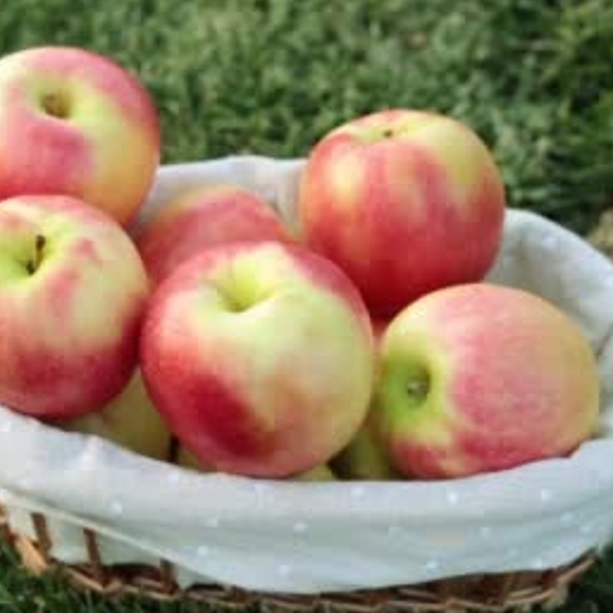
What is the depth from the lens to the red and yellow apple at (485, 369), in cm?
82.8
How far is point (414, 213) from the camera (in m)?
0.880
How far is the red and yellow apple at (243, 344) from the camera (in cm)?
80.6
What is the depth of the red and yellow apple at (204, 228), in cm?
90.3
